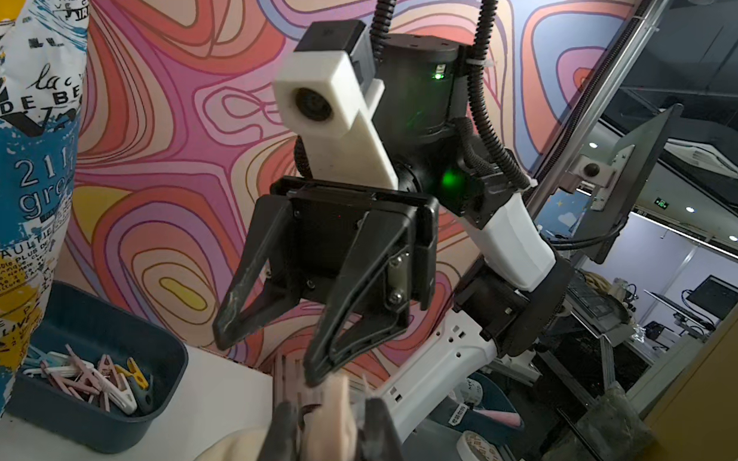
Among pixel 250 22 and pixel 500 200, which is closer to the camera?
pixel 500 200

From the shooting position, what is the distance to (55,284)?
1.731 ft

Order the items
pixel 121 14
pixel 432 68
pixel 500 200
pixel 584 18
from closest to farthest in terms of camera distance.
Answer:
pixel 432 68, pixel 500 200, pixel 121 14, pixel 584 18

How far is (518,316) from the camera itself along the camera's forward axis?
19.80 inches

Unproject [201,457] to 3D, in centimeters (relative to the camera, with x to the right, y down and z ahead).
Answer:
(-14.3, 17.9, 33.8)

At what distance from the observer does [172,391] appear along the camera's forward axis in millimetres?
494

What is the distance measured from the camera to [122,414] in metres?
0.505

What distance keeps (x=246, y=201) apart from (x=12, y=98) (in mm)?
422

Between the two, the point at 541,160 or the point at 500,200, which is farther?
the point at 541,160

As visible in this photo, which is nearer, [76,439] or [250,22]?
[76,439]

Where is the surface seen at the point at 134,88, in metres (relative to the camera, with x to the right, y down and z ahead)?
(-0.361, -0.206, 0.566)

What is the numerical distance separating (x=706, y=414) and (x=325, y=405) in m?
2.686

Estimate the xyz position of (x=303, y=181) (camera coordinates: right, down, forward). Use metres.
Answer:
(-0.042, -0.029, 0.245)

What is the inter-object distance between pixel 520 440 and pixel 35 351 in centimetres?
93.9

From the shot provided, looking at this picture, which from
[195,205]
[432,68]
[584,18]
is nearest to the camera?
[432,68]

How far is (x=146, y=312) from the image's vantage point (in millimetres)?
699

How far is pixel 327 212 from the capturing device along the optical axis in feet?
0.751

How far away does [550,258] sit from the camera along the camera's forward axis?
49.5 centimetres

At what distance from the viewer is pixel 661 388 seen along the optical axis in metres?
2.433

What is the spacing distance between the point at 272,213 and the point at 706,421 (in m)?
2.624

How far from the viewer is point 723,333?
221.5cm

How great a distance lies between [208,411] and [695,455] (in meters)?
2.399

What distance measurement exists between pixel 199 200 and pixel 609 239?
62.1 centimetres
